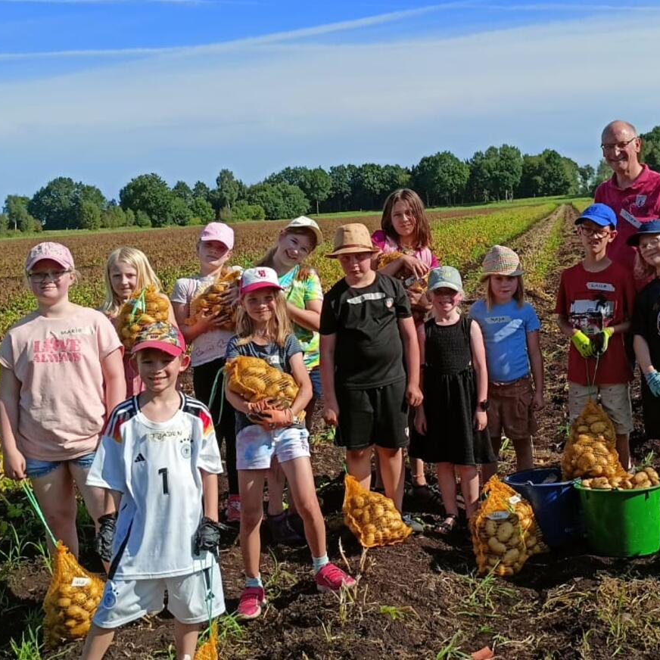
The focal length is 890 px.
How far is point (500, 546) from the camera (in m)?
4.582
